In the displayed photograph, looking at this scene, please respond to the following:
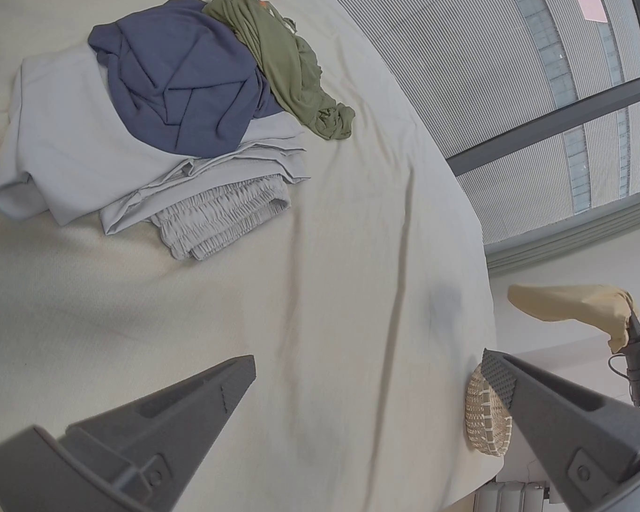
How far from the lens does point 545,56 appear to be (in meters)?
0.70

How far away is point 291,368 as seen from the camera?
239 millimetres

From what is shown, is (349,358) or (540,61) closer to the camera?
(349,358)

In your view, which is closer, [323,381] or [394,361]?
[323,381]

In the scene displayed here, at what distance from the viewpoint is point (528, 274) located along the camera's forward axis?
1612 millimetres

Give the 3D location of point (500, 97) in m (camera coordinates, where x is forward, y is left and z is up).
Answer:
(0.999, -1.037, 0.939)

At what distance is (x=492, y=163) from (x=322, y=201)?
156.0 centimetres

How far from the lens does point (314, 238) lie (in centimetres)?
30.8

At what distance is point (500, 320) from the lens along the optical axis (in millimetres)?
1653

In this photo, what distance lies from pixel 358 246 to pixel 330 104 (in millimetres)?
264

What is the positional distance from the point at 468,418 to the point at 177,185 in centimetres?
70.3

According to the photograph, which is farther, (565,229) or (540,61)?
(565,229)

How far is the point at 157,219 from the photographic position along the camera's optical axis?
181mm

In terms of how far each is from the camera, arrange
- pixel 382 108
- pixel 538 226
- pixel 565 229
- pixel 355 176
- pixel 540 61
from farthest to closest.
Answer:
pixel 538 226, pixel 565 229, pixel 540 61, pixel 382 108, pixel 355 176

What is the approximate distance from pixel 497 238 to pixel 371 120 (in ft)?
5.97

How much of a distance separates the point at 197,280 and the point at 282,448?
175mm

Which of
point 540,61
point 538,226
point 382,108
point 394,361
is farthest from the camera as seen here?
point 538,226

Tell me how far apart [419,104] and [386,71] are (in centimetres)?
54.1

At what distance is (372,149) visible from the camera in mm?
495

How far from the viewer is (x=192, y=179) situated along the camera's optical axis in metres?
0.19

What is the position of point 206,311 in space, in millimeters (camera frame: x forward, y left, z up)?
(200, 97, -47)

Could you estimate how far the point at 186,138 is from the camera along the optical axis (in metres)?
0.20

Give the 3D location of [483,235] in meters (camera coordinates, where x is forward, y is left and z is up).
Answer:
(1.733, -1.355, 0.156)
